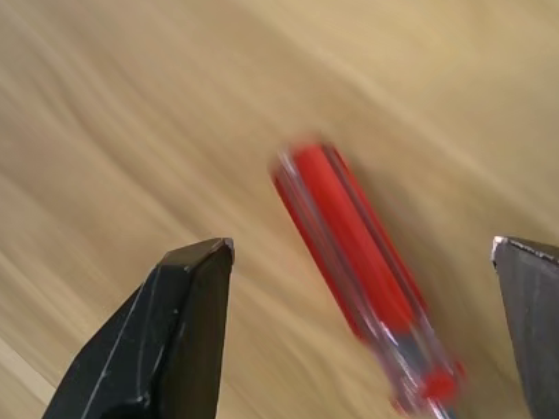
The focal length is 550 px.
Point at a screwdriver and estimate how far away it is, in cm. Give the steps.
Position in the image: (378, 296)
Opposite edges: (353, 333), (421, 297)
Apparent span = √((421 - 353)² + (333 - 297)²) = 77 px
True span ≈ 2.2 cm
Depth = focal length · true span / apparent span = 550 · 2.2 / 77 = 15.7 cm
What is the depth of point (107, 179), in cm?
18.5
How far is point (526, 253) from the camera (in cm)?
9.3
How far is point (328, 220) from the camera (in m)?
0.158
